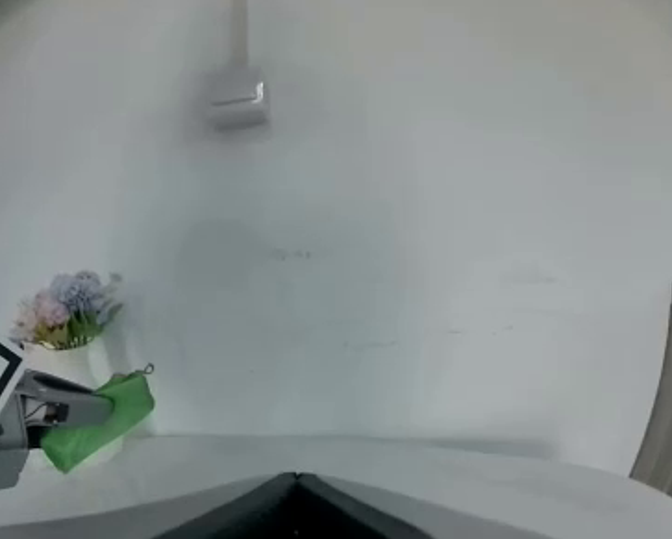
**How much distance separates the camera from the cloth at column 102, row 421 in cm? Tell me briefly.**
Maybe 21.5 centimetres.

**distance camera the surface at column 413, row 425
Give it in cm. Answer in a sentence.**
I'd say 43.5 centimetres.

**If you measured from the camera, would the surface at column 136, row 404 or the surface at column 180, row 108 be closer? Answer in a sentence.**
It's the surface at column 136, row 404.

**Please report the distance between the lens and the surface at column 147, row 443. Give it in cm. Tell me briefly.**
Maybe 36.4 centimetres.

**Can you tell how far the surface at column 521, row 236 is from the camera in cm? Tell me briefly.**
Around 46.5 centimetres.

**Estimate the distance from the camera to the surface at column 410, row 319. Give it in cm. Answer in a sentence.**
That's 44.5 centimetres.

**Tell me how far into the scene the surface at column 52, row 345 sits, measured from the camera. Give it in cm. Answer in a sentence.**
The depth is 29.6 centimetres.

